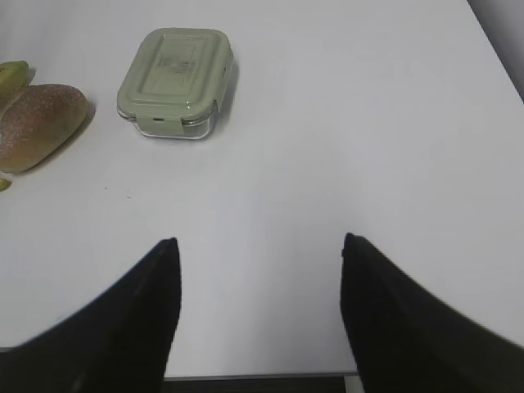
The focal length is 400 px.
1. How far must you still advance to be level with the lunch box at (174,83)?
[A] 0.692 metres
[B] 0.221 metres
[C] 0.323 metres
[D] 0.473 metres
[C] 0.323 metres
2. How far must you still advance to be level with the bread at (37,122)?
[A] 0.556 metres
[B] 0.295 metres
[B] 0.295 metres
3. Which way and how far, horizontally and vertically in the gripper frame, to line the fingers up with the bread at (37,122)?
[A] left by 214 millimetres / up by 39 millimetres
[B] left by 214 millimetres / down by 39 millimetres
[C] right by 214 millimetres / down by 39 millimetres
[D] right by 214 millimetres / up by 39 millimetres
[B] left by 214 millimetres / down by 39 millimetres
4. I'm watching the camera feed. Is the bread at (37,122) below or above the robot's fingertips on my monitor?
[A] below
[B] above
[B] above
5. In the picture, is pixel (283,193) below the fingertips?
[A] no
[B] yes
[A] no
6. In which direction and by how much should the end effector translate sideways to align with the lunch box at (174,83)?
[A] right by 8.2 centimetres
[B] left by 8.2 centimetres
[B] left by 8.2 centimetres
